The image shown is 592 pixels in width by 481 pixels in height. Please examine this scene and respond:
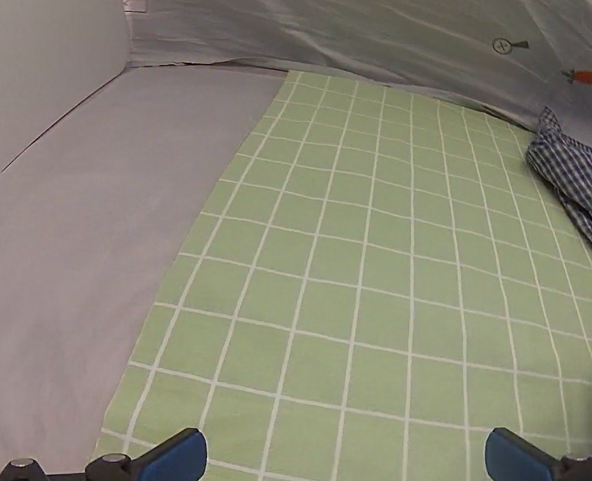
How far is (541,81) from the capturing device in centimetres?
54.2

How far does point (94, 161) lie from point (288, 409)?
1.110ft

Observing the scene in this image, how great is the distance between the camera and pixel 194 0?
1.921 feet

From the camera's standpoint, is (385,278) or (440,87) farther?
(440,87)

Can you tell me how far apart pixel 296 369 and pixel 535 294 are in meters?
0.215

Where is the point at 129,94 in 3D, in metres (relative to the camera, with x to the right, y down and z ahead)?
(-0.236, -0.213, 0.546)

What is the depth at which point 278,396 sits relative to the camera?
9.45 inches

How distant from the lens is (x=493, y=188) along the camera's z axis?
0.427 meters

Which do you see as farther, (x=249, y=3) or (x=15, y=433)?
(x=249, y=3)

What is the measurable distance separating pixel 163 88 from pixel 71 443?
0.482 m

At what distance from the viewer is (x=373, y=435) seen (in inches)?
8.80

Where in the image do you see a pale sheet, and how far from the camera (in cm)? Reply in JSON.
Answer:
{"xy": [460, 16], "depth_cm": 50.6}

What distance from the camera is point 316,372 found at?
25.4 centimetres

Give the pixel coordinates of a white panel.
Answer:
(6, 50)

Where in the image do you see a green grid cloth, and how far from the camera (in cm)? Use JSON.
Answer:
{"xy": [347, 288], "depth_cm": 30.6}

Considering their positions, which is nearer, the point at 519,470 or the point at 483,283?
the point at 519,470

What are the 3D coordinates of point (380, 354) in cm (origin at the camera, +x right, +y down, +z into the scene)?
(5.4, 7.4, 26.6)

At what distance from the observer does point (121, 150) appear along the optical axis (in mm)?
434

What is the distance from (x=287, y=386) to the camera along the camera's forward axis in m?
0.245

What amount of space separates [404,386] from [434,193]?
22.1 cm
